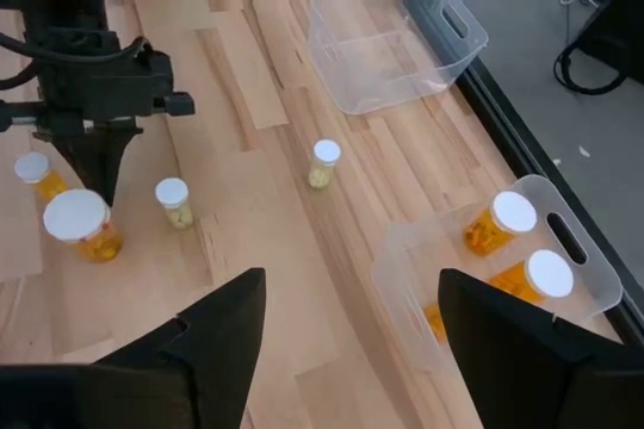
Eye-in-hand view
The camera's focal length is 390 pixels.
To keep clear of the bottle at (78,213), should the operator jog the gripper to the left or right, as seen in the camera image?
right
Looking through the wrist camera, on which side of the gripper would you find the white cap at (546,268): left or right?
right
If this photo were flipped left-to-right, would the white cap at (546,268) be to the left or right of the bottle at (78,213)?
left
